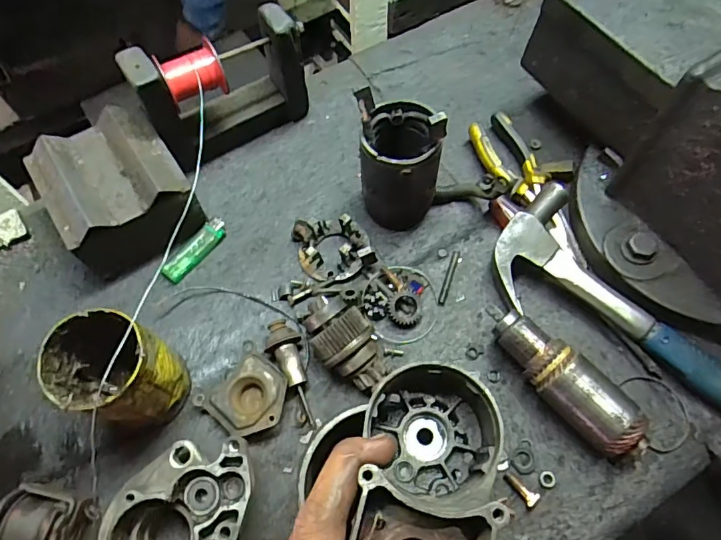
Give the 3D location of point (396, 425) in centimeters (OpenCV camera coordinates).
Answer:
(2.4, 10.3, 33.2)

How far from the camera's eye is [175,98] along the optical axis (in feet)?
1.52

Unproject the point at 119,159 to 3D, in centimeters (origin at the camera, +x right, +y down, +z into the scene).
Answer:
(-22.9, -10.5, 47.8)

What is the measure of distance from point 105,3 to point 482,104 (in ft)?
7.72

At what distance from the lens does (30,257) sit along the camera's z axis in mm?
521

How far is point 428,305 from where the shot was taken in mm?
500

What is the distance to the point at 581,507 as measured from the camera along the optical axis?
0.41m

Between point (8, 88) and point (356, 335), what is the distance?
104.4 centimetres

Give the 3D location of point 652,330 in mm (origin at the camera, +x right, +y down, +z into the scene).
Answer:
(259, 54, 446)

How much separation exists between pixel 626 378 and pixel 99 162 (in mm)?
533

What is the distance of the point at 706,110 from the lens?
37.1 centimetres

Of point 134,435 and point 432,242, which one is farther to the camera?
point 432,242

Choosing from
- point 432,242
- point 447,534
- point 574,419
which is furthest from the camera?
point 432,242

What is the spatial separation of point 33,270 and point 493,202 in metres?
0.48

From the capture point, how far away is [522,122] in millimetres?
601

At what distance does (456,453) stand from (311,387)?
17.6 centimetres

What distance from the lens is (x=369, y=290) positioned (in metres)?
0.50

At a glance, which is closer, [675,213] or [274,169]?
[675,213]

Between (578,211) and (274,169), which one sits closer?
(578,211)

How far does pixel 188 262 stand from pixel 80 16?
2337 mm

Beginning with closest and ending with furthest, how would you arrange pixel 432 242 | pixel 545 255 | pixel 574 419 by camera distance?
pixel 574 419 → pixel 545 255 → pixel 432 242

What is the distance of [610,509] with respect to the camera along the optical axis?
0.41 meters

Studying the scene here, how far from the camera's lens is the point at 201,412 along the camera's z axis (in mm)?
454
